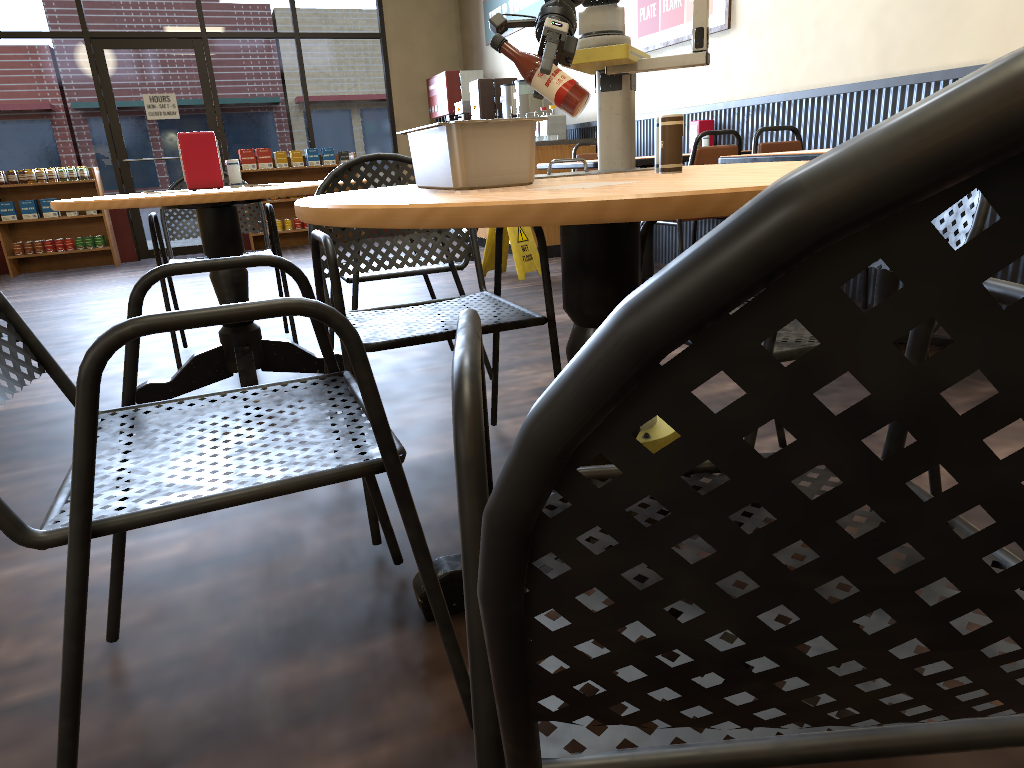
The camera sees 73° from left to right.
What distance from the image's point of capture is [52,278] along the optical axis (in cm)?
629.3

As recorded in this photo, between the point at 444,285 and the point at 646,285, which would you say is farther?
the point at 444,285

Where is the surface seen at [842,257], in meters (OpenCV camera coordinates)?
(0.085, -0.033, 0.177)

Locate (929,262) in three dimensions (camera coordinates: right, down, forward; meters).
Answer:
(0.106, -0.031, 0.174)

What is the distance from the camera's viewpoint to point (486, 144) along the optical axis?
1.049 m

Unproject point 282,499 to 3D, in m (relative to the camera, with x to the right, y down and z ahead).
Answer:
(-0.587, 0.296, 1.760)

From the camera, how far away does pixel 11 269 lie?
21.337 feet

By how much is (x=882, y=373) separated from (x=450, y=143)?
94.4cm

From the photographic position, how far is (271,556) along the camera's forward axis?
150.1cm

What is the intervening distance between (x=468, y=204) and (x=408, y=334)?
0.808 meters

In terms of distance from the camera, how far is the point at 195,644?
4.048 ft

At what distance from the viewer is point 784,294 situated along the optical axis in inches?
7.29

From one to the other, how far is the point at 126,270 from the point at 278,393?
6365 mm

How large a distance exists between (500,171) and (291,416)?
1.650ft

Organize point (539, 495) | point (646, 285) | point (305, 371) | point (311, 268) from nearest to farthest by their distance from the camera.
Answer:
point (646, 285) < point (539, 495) < point (305, 371) < point (311, 268)

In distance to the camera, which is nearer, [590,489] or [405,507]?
[590,489]

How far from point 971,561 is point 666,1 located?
4.938 m

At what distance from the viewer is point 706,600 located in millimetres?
261

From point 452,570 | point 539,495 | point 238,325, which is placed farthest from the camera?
point 238,325

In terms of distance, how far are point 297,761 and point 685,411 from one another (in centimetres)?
99.3

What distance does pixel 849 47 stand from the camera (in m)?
3.266

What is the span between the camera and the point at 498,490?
0.814ft

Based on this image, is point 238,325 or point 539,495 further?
point 238,325
